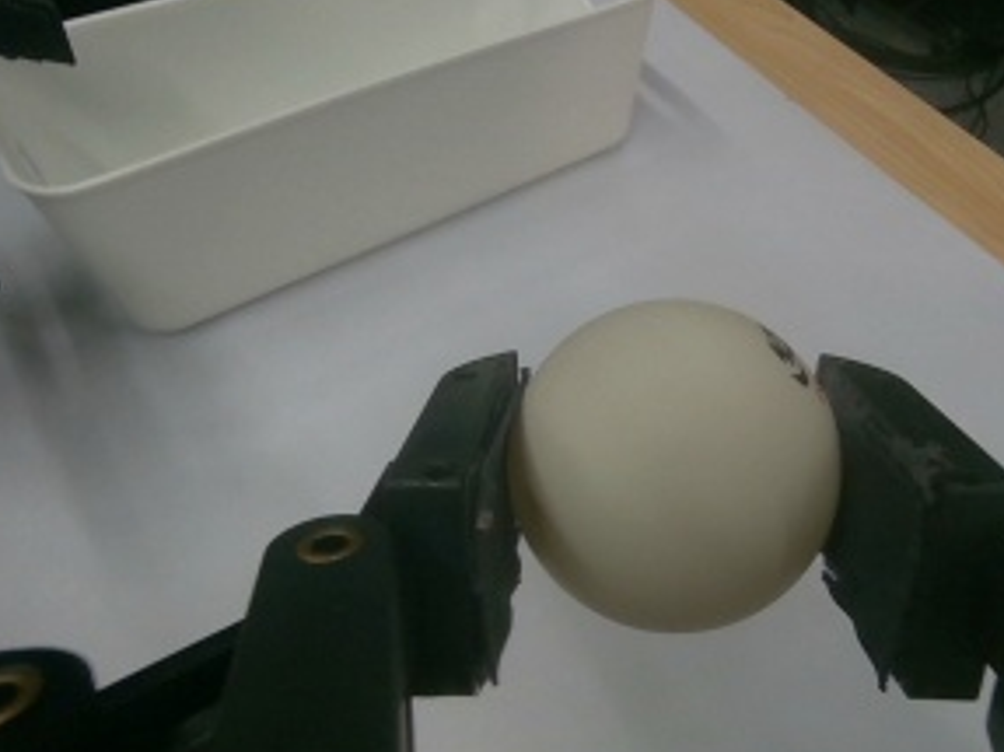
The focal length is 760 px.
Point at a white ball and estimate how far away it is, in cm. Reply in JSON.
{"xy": [676, 435], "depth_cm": 8.1}
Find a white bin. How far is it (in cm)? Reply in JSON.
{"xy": [250, 159], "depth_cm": 28.7}
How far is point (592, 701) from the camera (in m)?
0.27
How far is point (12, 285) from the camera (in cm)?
35.1
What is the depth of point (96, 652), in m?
0.27
